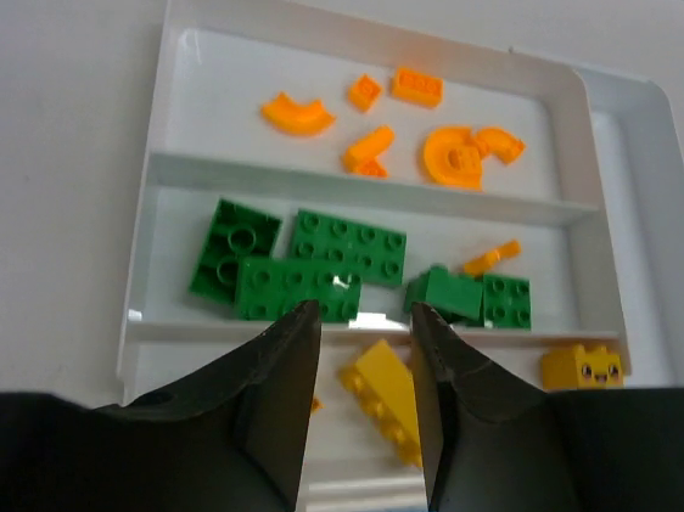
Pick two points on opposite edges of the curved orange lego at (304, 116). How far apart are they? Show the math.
Physical span ≈ 4.2 cm
Edges: (261, 108), (332, 122)
Span in pixels = √((332 - 261)² + (122 - 108)²) = 72 px
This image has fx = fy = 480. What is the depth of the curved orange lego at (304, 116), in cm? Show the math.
Depth = focal length · physical span / span in pixels = 480 · 4.2 / 72 = 28.0 cm
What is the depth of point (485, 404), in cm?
7.1
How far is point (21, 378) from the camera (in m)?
0.204
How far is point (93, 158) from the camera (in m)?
0.239
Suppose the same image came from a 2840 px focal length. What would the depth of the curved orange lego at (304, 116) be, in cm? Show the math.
Depth = focal length · physical span / span in pixels = 2840 · 4.2 / 72 = 165.7 cm
